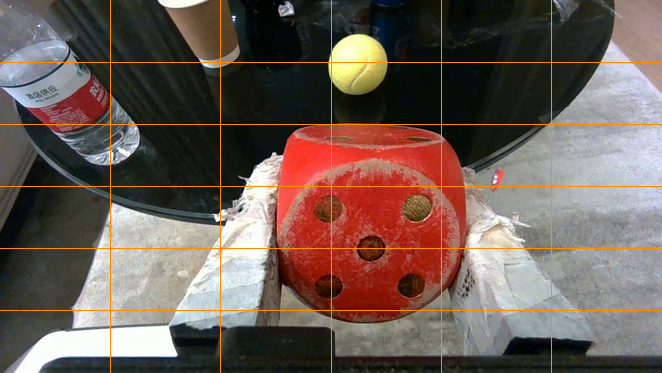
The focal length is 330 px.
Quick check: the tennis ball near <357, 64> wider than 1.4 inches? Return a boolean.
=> true
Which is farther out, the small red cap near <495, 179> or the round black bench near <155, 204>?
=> small red cap
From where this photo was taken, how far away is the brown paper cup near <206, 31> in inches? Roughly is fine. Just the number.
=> 16
